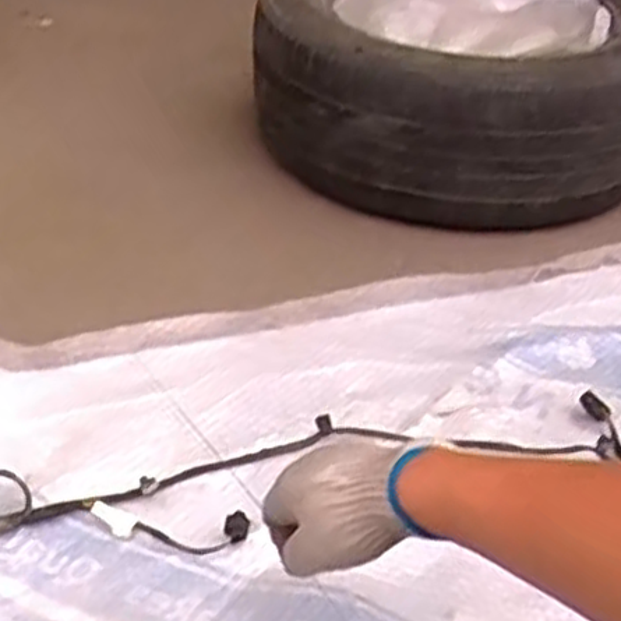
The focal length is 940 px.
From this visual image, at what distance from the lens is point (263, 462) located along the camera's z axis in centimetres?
89.8

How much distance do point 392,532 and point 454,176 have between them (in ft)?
2.51

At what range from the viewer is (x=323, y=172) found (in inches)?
51.33

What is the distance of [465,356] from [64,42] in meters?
0.93

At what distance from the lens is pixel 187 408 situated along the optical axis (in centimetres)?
96.7

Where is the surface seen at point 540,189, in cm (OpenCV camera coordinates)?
(29.5, -15.5, 121.1)

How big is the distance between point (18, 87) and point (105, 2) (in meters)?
0.40

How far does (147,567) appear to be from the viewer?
2.628ft

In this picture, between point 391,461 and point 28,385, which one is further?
point 28,385

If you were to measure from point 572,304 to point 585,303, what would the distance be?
0.02 m

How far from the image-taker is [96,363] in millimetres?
1006

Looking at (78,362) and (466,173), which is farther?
(466,173)

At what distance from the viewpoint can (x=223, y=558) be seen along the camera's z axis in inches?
31.83

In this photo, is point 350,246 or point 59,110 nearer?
point 350,246

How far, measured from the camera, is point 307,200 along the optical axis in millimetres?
1327

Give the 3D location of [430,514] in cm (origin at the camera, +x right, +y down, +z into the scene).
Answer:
(6.3, 10.6, 48.7)

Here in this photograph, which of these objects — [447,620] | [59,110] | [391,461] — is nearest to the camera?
[391,461]

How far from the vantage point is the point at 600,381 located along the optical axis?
1004 millimetres

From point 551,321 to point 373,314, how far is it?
0.21 meters

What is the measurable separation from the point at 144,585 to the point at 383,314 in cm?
44.8

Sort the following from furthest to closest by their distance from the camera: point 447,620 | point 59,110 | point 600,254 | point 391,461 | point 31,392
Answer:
point 59,110, point 600,254, point 31,392, point 447,620, point 391,461

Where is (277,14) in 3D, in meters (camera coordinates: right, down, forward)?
(-0.044, -0.394, 1.286)

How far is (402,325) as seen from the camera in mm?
1071
